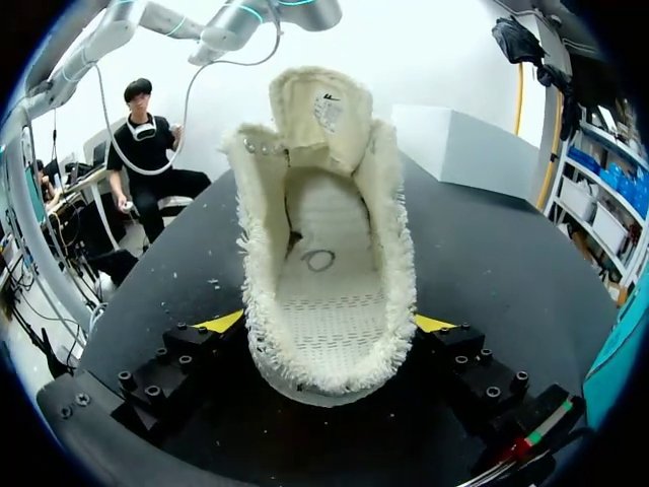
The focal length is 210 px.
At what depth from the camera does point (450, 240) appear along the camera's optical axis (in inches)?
7.46

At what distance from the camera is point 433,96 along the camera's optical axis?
113.8 centimetres

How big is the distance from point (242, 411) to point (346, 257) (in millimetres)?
116

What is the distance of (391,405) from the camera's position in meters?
0.075

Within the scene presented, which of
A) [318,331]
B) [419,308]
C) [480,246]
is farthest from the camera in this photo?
[480,246]

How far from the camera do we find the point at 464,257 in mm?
169

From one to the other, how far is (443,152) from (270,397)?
0.413 metres

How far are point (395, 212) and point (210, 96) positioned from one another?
5.544 feet

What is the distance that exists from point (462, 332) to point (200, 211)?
0.267 meters

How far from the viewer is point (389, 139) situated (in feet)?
0.328

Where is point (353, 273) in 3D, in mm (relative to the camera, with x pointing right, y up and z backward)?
(19, -21, -135)

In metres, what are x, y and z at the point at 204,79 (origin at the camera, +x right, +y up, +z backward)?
(-0.866, 1.163, -1.037)

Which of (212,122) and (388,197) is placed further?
(212,122)

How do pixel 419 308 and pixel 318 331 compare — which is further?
pixel 419 308

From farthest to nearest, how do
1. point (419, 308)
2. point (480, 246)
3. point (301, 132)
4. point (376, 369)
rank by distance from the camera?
point (480, 246) → point (301, 132) → point (419, 308) → point (376, 369)

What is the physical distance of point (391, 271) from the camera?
8.2cm

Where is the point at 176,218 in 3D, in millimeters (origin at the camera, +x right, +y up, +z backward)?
(-177, 26, -213)

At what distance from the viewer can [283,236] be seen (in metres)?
0.152

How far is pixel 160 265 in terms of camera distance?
145 millimetres

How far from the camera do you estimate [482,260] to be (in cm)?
16.4

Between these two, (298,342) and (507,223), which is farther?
(507,223)

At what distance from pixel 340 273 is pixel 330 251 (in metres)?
0.024

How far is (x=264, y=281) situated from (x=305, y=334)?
3.9 cm
